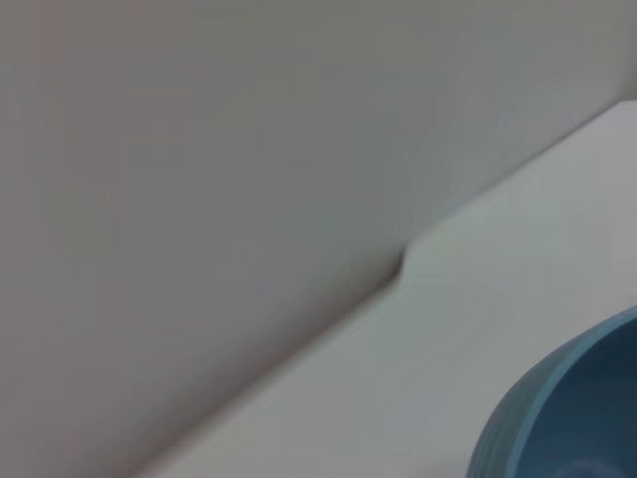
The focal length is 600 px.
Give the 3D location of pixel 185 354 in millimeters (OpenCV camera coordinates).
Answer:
(-75, 67, 360)

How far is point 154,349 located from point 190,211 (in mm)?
88

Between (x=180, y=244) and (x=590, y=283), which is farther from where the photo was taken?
(x=590, y=283)

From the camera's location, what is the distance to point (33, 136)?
0.23 meters

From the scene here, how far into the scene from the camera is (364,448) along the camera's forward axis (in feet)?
1.10

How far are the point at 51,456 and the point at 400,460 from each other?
0.610 ft

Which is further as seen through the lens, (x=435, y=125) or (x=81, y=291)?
(x=435, y=125)

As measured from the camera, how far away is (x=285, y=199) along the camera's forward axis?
13.69 inches

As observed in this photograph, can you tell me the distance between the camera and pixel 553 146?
582mm

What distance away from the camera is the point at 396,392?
36.3cm

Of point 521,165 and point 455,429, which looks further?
point 521,165

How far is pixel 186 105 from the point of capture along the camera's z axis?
269mm

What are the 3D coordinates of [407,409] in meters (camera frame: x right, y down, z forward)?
(0.055, 0.097, 0.352)

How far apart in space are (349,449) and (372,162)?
0.17 metres

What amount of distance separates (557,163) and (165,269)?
39.9 cm

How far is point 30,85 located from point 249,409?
217 millimetres

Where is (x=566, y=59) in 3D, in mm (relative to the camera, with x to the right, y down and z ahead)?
(208, -149, 500)

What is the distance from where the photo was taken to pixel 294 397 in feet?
1.19

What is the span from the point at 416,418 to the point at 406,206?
16.2 cm

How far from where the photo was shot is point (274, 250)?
367mm

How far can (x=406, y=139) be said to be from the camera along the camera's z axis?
402mm
